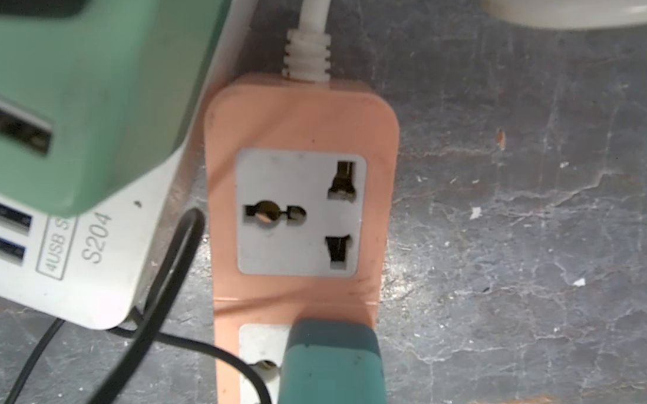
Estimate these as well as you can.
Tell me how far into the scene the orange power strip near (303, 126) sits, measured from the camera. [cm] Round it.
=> About 10 centimeters.
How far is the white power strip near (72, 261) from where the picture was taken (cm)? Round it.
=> 11 centimeters.
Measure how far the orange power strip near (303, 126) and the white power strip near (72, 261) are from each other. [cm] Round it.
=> My estimate is 7 centimeters.
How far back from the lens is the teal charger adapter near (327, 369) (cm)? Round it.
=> I'd say 10 centimeters.
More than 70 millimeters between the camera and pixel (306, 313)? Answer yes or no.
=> yes
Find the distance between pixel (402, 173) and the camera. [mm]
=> Estimated at 134 millimeters.
